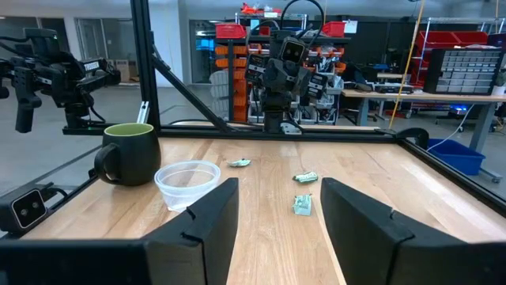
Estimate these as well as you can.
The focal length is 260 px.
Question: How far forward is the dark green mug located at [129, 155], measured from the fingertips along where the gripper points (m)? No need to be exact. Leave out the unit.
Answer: 0.31

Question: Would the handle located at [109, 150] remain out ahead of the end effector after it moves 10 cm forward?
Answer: yep

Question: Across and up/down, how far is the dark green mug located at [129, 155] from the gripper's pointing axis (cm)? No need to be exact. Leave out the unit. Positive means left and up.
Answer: [+23, -12]

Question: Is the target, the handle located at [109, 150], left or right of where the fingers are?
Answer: left

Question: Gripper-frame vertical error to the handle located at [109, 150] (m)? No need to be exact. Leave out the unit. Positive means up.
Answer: -0.10

